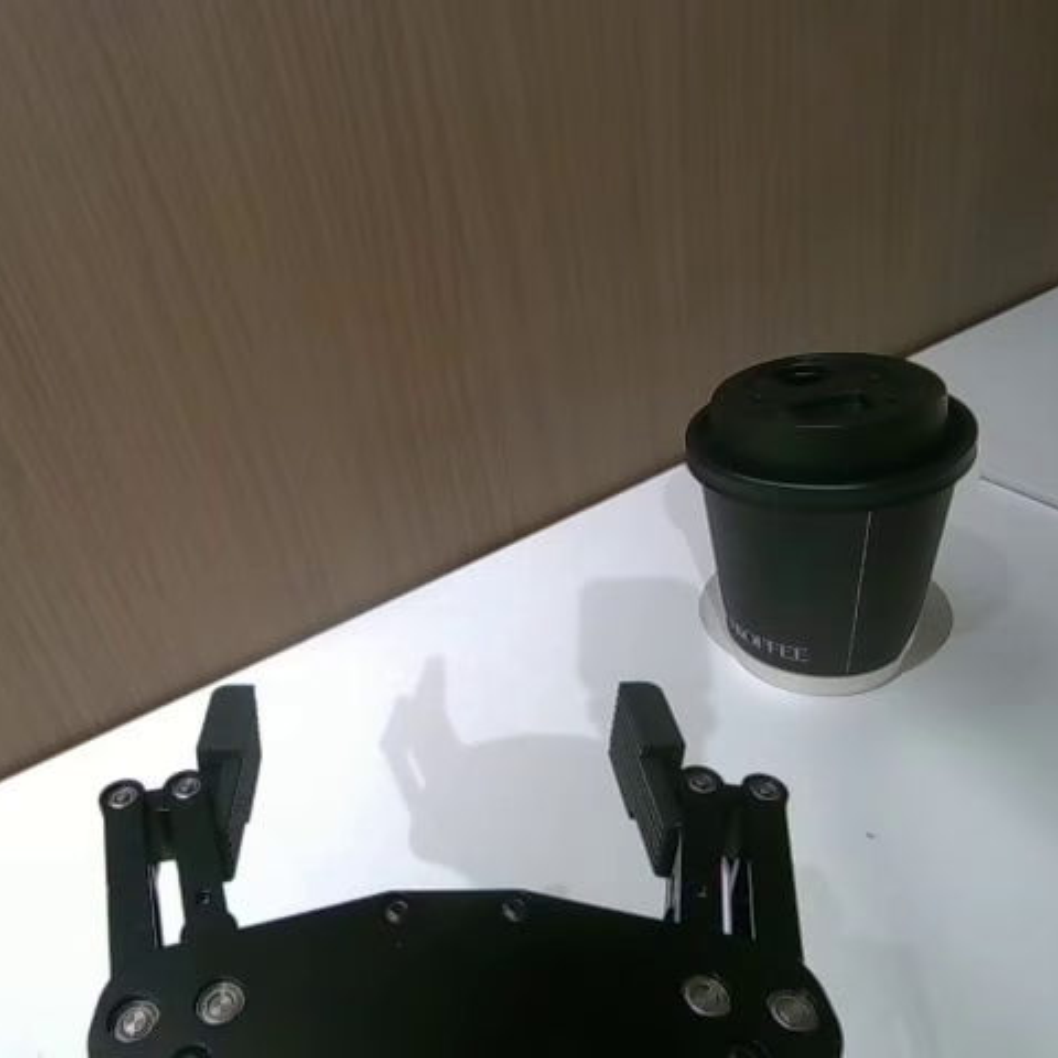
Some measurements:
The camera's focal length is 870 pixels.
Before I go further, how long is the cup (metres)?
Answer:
0.116 meters.
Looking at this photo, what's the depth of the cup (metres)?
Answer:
Roughly 0.269 meters from the viewpoint.
